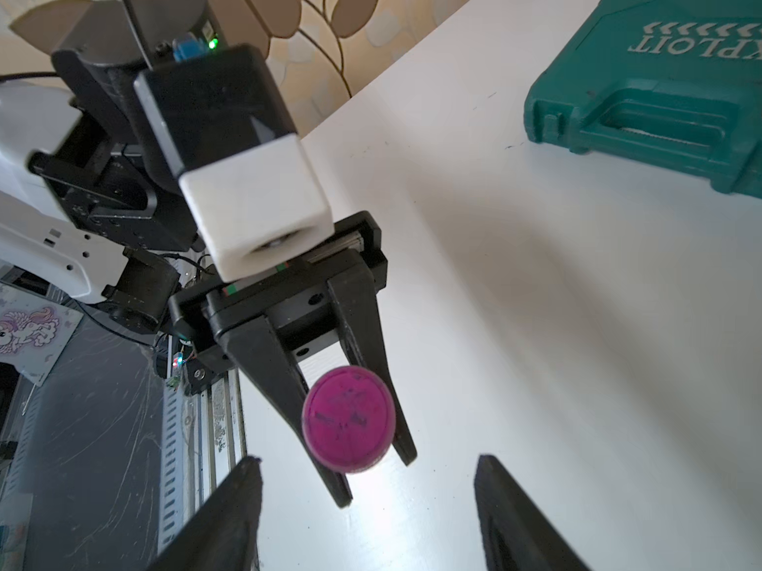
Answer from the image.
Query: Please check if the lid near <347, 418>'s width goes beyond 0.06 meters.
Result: no
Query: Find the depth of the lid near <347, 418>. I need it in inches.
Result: 4.8
